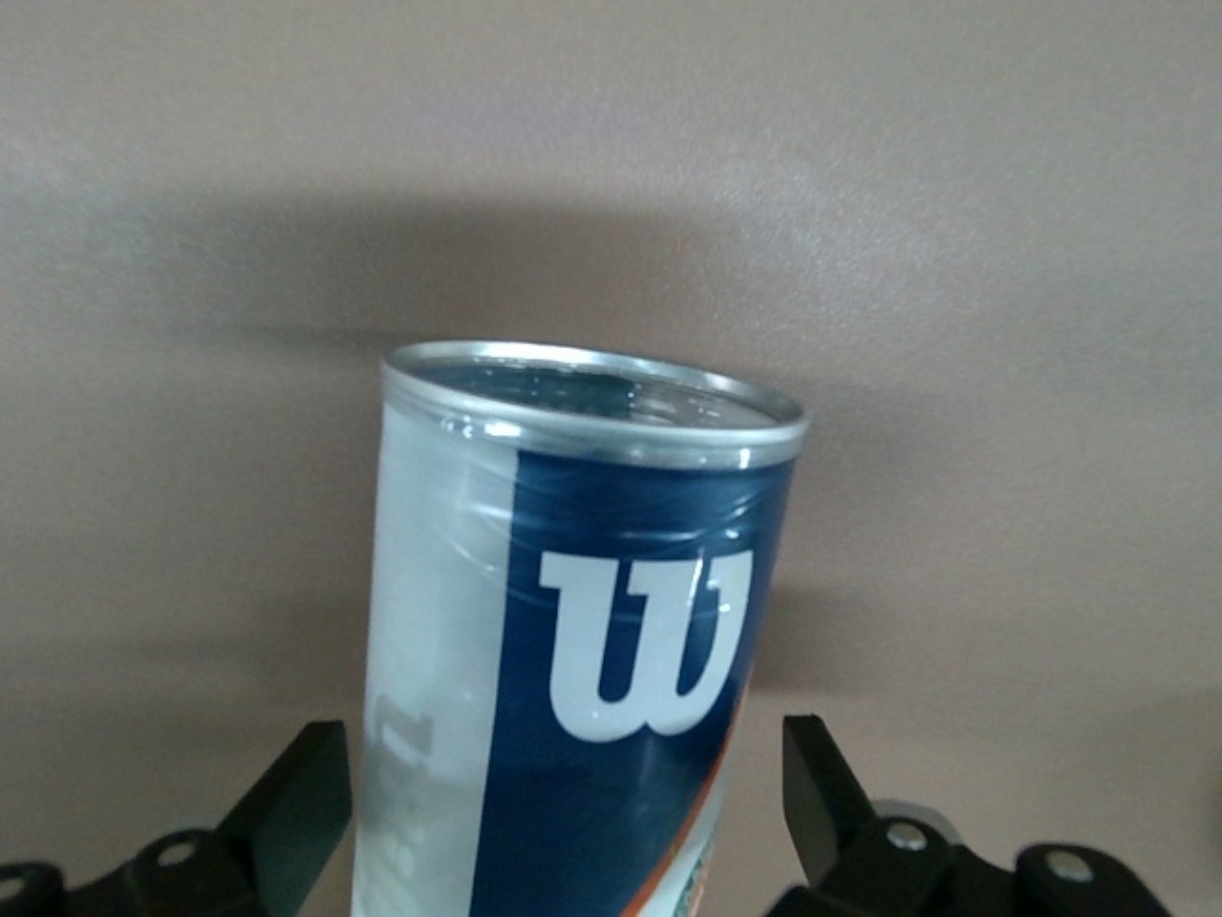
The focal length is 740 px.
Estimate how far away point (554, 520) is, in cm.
10.1
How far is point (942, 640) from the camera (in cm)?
18.6
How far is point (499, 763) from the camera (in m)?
0.111
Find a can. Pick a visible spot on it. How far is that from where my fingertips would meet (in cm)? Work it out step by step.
Where the fingertips would meet: at (566, 730), depth ≈ 16.4 cm
Can: at (583, 501), depth ≈ 10.0 cm
Forward = object depth - fingertip depth = 10.0 - 16.4 = -6.4 cm
Right of the fingertips ≈ 0.7 cm
Down from the fingertips ≈ -5.4 cm
Total distance = √(forward² + right² + down²) = √((-6.4)² + 0.7² + (-5.4)²) = 8.4 cm
